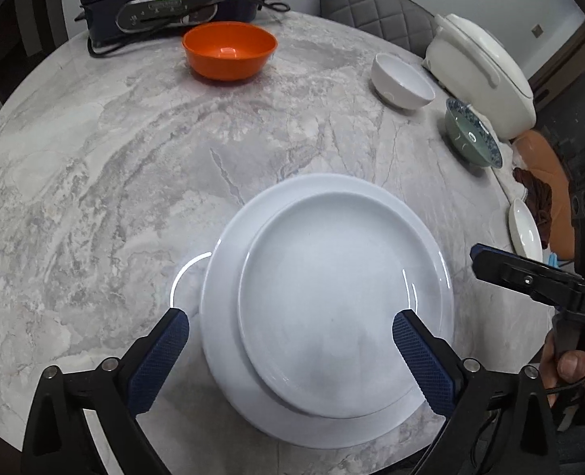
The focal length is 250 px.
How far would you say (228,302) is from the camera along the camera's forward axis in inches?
5.96

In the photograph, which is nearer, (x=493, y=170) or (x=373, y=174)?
(x=373, y=174)

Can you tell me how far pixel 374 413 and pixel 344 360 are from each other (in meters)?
0.054

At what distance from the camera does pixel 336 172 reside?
0.799ft

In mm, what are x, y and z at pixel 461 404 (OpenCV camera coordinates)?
(48, 46, 46)

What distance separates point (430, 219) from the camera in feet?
0.867

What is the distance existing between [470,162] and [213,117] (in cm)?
42.0

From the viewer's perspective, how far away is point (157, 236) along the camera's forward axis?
0.571 feet

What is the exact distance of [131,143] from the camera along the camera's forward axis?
19.2 cm

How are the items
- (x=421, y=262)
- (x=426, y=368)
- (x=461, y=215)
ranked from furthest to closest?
1. (x=461, y=215)
2. (x=421, y=262)
3. (x=426, y=368)

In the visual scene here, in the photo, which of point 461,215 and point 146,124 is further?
point 461,215

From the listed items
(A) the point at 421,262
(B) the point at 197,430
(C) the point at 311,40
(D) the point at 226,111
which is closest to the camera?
(B) the point at 197,430

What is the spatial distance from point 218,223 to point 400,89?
0.297m

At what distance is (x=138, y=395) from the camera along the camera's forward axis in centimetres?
5.7

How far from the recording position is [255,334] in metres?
0.150

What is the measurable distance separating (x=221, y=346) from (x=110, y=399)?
0.099m

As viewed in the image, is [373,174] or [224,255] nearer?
[224,255]

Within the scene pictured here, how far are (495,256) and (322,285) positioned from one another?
0.130m

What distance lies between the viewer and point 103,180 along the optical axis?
0.173 metres

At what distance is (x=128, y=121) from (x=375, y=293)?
295 millimetres

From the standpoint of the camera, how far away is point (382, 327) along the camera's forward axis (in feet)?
0.637

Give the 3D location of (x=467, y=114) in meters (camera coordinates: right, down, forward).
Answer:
(0.337, -0.239, 0.350)

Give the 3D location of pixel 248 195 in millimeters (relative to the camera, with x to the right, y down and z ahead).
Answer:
(-37, -36, 208)
